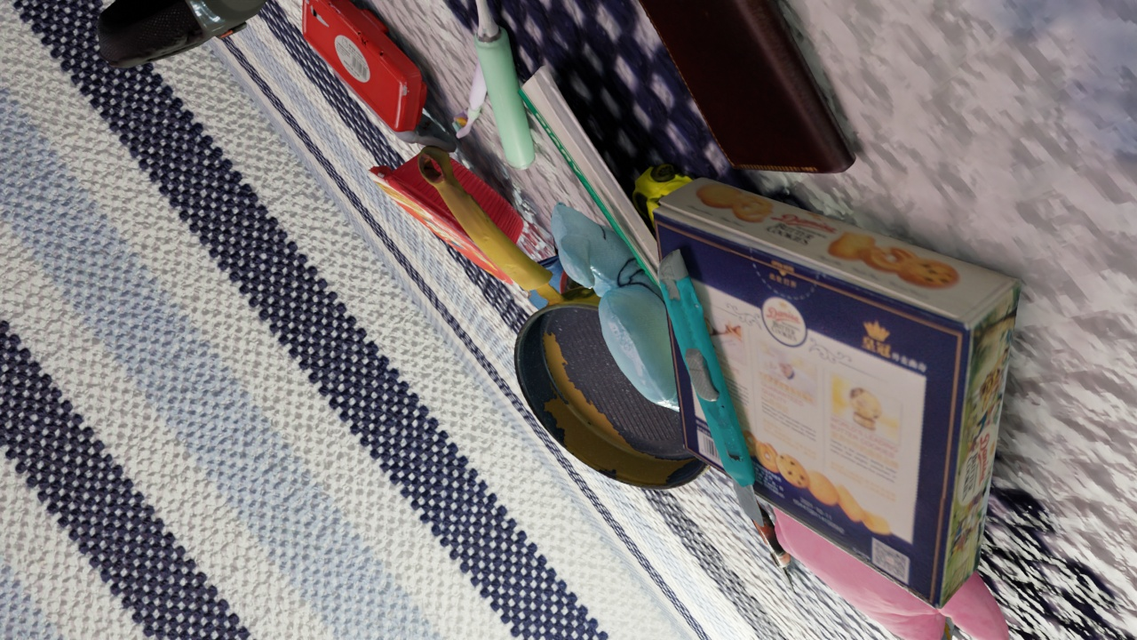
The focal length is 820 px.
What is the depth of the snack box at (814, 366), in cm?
42.9
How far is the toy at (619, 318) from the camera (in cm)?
55.7
